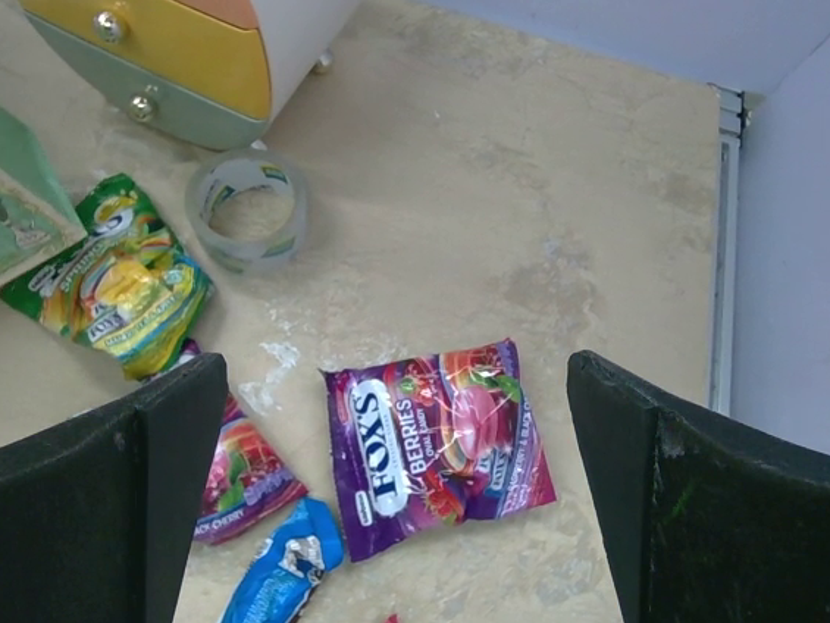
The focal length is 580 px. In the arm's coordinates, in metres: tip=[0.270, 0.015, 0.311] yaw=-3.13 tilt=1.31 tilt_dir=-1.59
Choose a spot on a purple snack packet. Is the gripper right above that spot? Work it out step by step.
Purple snack packet: pixel (435, 434)
Spot straight below the gripper: (365, 487)
Gap right in the picture ≈ 0.047 m
Gap up in the picture ≈ 0.032 m
Picture right, in the arm's axes = (cos(yaw), sin(yaw)) = (cos(-3.13), sin(-3.13)) = (-1.000, -0.012)
Picture up, in the arm's axes = (-sin(yaw), cos(yaw)) = (0.012, -1.000)
Move = gap right × picture right + gap up × picture up = 0.047 × (-1.000, -0.012) + 0.032 × (0.012, -1.000) = (-0.047, -0.033) m
New position = tip + move = (0.270, 0.015) + (-0.047, -0.033) = (0.223, -0.018) m
Distance to move = √((-0.047)² + (-0.033)²) = 0.057 m
Lined up (within 0.02 m)? 0.057 ≥ 0.02, so no
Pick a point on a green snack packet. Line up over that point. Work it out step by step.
Green snack packet: pixel (124, 293)
Spot straight below the gripper: (365, 487)
Gap right in the picture ≈ -0.175 m
Gap up in the picture ≈ 0.127 m
Picture right, in the arm's axes = (cos(yaw), sin(yaw)) = (cos(-3.13), sin(-3.13)) = (-1.000, -0.012)
Picture up, in the arm's axes = (-sin(yaw), cos(yaw)) = (0.012, -1.000)
Move = gap right × picture right + gap up × picture up = -0.175 × (-1.000, -0.012) + 0.127 × (0.012, -1.000) = (0.177, -0.125) m
New position = tip + move = (0.270, 0.015) + (0.177, -0.125) = (0.447, -0.110) m
Distance to move = √(0.177² + (-0.125)²) = 0.217 m
Lined up already (within 0.02 m)? 0.217 ≥ 0.02, so no
